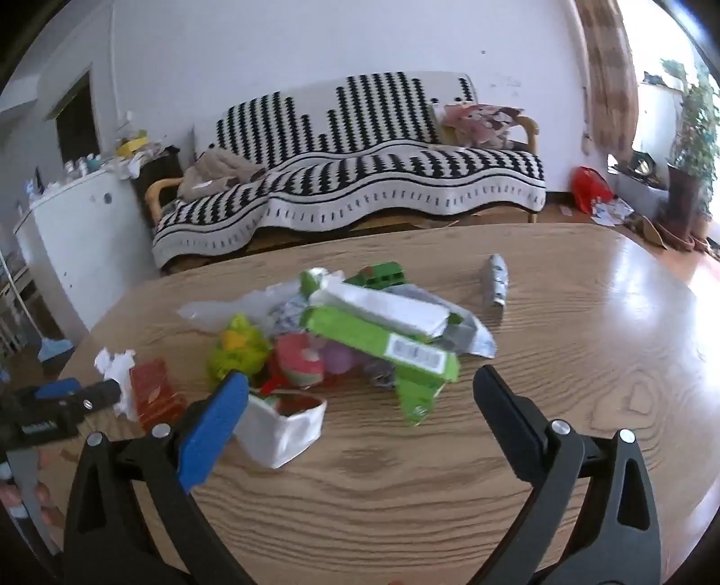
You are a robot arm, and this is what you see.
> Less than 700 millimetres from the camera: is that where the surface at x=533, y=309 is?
yep
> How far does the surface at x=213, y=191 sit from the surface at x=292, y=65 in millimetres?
~823 millimetres
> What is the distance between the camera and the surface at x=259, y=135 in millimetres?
~1169 millimetres
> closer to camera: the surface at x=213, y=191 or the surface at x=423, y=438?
the surface at x=423, y=438
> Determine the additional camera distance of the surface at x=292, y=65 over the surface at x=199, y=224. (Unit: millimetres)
~157 millimetres
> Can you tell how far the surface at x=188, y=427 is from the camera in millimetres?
~65 millimetres
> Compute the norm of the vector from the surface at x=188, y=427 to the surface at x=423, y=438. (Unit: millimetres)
~172 millimetres
